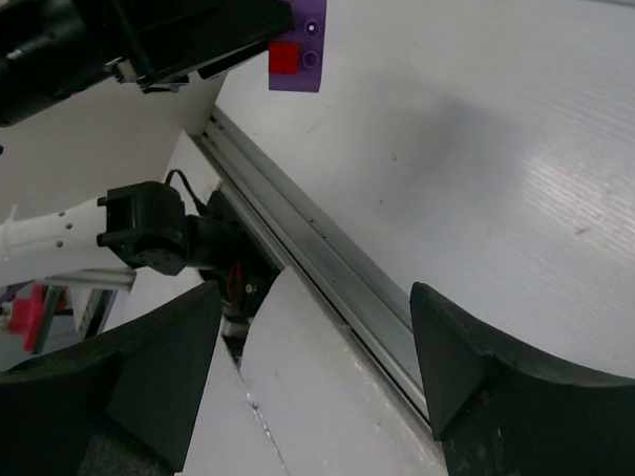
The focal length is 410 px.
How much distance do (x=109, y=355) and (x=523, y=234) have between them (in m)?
0.26

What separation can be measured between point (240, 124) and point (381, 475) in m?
0.47

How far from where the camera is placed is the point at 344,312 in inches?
15.12

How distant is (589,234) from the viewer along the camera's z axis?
0.774 ft

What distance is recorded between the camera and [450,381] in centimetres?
9.9

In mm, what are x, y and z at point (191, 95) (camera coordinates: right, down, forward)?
(-207, -234, 682)

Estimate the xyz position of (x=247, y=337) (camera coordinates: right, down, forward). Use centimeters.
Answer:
(-7.9, 11.2, 46.8)

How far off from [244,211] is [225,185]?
0.07 m

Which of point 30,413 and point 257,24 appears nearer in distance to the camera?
point 30,413

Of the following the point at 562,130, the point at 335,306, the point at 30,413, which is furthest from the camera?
the point at 335,306

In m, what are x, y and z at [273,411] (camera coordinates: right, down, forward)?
(-0.044, 0.175, 0.416)

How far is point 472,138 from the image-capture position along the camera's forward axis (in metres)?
0.30

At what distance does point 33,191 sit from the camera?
0.65 meters

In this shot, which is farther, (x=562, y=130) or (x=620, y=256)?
(x=562, y=130)

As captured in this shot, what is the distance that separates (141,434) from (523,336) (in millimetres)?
235

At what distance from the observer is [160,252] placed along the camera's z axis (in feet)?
1.36

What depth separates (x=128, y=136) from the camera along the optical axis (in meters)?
0.67

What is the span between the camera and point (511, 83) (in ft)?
0.95

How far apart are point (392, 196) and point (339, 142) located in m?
0.10

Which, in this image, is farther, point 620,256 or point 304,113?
point 304,113

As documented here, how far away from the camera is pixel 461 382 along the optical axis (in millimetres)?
91

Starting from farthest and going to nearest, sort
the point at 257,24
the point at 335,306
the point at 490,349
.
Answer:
1. the point at 335,306
2. the point at 257,24
3. the point at 490,349

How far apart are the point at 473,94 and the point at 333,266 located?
197 mm
